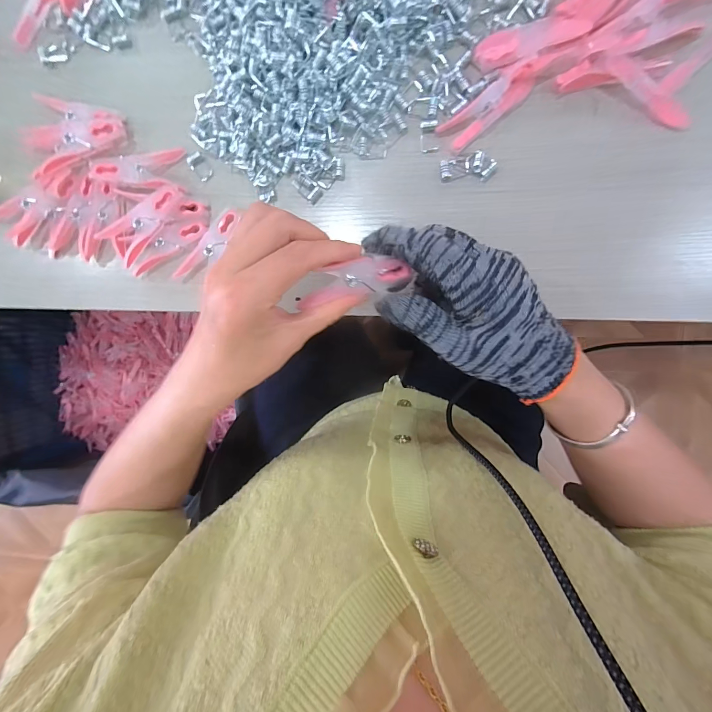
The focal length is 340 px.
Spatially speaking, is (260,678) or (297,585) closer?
(260,678)

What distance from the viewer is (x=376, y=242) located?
0.21m

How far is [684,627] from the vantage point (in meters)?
0.17

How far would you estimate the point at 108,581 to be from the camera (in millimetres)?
214

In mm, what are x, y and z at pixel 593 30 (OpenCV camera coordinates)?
(171, -236, 249)

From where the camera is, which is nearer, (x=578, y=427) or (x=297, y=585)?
(x=297, y=585)

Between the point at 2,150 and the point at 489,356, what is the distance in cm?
46.3

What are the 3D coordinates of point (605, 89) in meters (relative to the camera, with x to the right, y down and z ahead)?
(0.188, -0.202, 0.260)

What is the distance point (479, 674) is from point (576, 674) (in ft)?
0.13

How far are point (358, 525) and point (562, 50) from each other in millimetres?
360

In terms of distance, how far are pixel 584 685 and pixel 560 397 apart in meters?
0.16

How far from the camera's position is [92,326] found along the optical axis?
36.15 inches

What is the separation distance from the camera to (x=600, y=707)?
13.0 centimetres

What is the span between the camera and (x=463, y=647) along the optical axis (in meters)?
0.15

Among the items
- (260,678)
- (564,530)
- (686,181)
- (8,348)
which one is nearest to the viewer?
(260,678)

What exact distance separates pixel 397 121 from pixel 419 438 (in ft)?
0.88

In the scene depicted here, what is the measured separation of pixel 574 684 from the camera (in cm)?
13.6

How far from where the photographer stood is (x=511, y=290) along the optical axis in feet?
0.65

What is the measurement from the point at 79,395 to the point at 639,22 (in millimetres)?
1261

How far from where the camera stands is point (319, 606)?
163mm

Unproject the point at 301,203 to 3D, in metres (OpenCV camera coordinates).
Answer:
(-0.048, -0.131, 0.290)

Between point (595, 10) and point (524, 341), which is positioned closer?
point (524, 341)

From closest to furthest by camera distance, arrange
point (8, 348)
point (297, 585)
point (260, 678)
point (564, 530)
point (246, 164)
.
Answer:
point (260, 678) → point (297, 585) → point (564, 530) → point (246, 164) → point (8, 348)
